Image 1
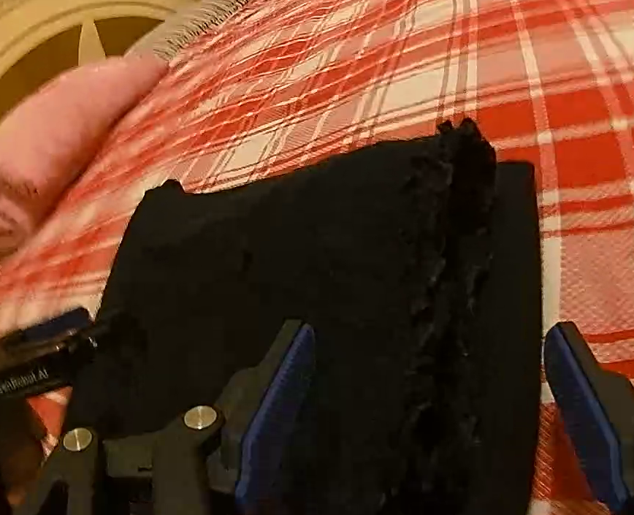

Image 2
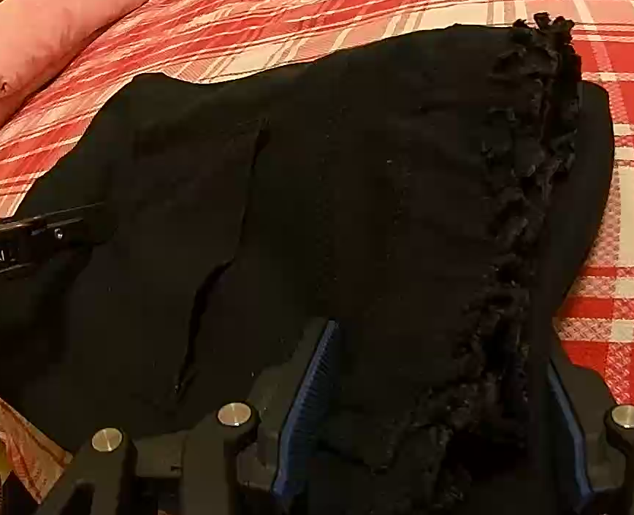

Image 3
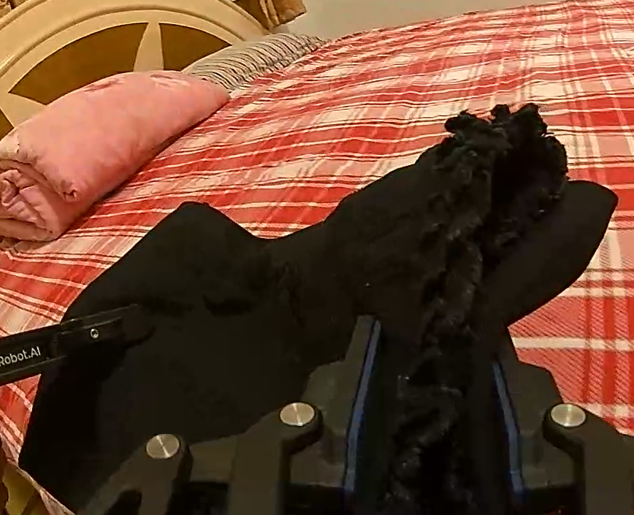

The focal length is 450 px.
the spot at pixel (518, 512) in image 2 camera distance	8.6 centimeters
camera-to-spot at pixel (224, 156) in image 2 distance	17.8 centimeters
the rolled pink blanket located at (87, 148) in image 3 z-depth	76.6 centimeters
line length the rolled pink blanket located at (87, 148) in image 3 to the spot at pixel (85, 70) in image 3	65.7 centimeters
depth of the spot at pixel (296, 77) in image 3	112.0 centimeters
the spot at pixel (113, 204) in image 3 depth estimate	78.4 centimeters
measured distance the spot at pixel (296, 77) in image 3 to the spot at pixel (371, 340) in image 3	113.2 centimeters
